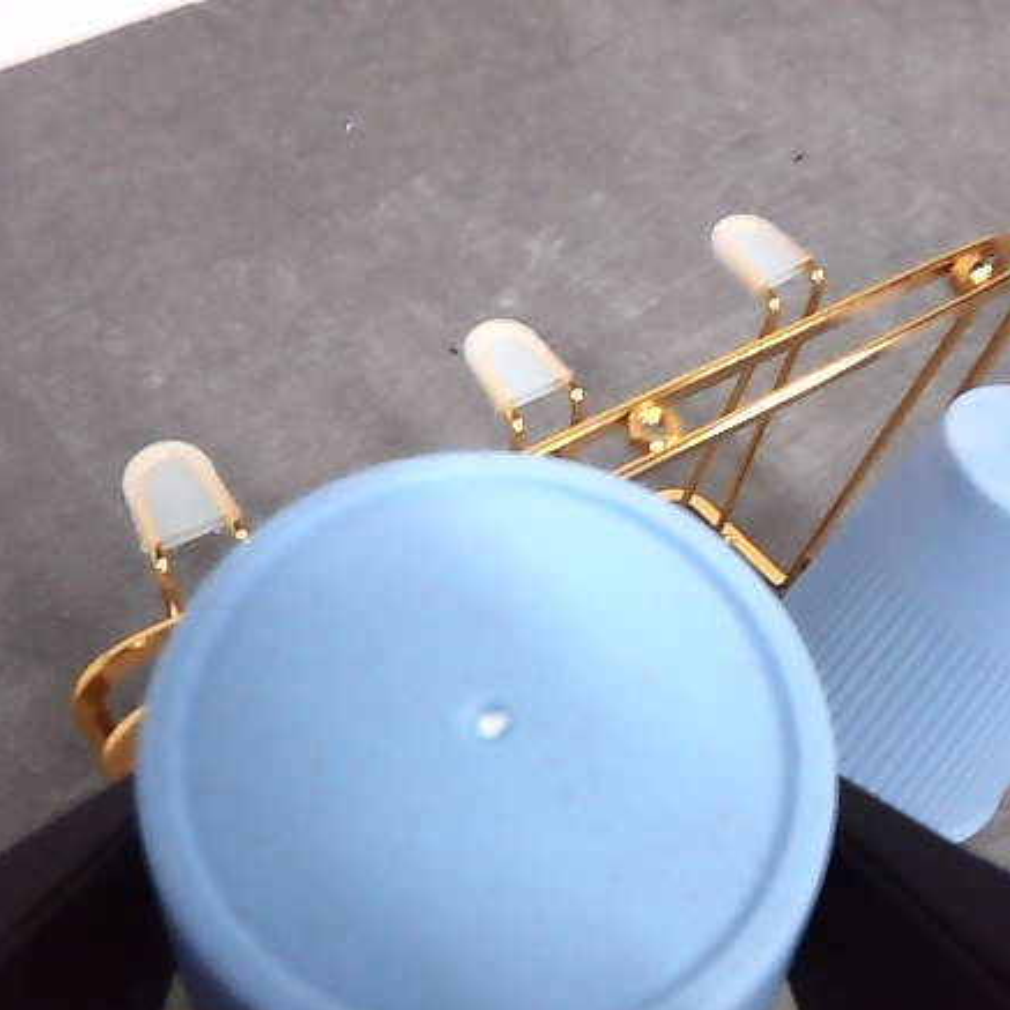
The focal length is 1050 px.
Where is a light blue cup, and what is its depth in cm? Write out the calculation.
Pixel: (491, 786)
Endpoints: (137, 783), (835, 779)
Span in the image = sqrt((835 - 137)^2 + (783 - 779)^2) = 698 px
True span ≈ 5.8 cm
Depth = focal length * true span / span in the image = 1050 * 5.8 / 698 = 8.7 cm
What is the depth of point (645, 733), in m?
0.090
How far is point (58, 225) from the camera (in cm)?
47.0
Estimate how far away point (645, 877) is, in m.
0.083
